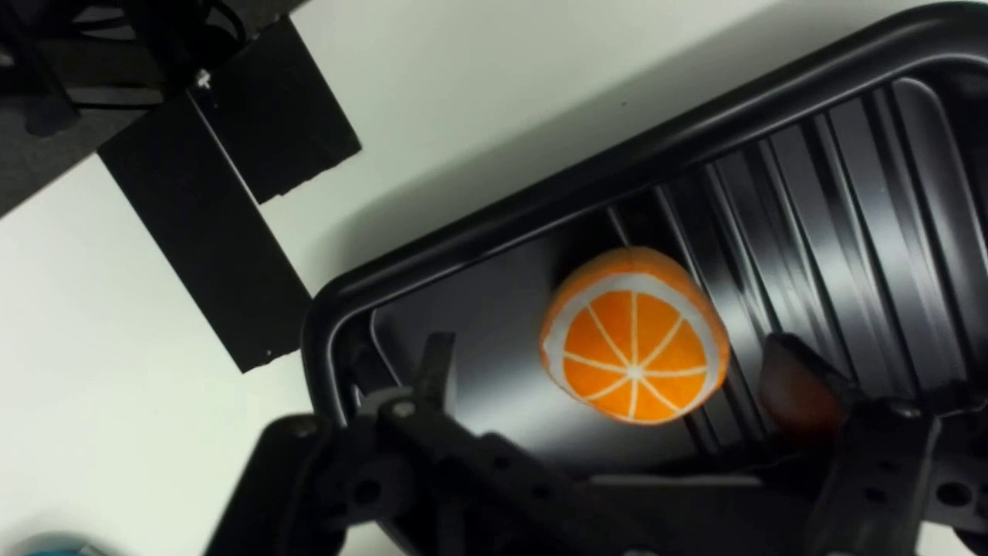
1. width check, the orange-slice toy at x=637, y=336 vs 13 cm: is it wider
no
2. How far does the orange-slice toy at x=637, y=336 lie from the point of view of this shot, in centimeters? Digits only.
16.6
3. Report the depth value at the black ribbed tray at x=495, y=246. Give it in centimeters. Digits only.
17.9
